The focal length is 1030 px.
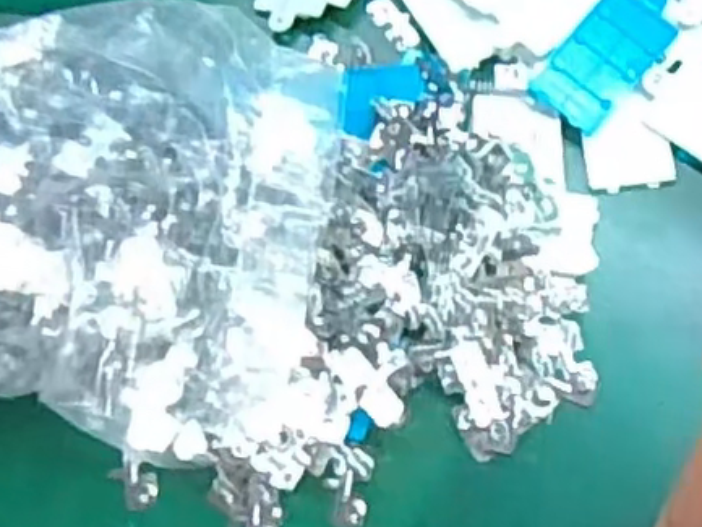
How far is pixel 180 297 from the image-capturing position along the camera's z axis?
36.5cm

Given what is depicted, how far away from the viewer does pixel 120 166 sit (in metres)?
0.372

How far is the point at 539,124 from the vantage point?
15.40 inches

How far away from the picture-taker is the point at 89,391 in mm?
359

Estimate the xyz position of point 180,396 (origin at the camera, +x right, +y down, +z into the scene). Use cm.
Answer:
(-5.6, 4.5, 35.8)

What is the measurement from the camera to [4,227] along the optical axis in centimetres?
36.7

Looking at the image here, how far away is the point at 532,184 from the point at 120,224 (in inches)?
5.73

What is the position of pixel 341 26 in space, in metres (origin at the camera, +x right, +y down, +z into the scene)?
(-0.003, -0.097, 0.432)

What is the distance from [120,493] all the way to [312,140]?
0.141 m

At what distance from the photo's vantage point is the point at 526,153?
0.385 meters

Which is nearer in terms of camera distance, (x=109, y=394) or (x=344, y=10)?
(x=109, y=394)

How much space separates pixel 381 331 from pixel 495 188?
0.224 ft

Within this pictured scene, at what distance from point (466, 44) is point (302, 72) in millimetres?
80

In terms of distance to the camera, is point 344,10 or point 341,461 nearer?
point 341,461

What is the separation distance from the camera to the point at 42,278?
369 millimetres

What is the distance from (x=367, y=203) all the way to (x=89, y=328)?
0.103 m

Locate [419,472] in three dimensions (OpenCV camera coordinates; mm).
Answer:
(24, 72, 355)

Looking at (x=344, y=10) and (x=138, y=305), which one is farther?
(x=344, y=10)

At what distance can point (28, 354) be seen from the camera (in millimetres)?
362

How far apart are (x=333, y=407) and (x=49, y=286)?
0.104 m

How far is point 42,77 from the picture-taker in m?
0.388
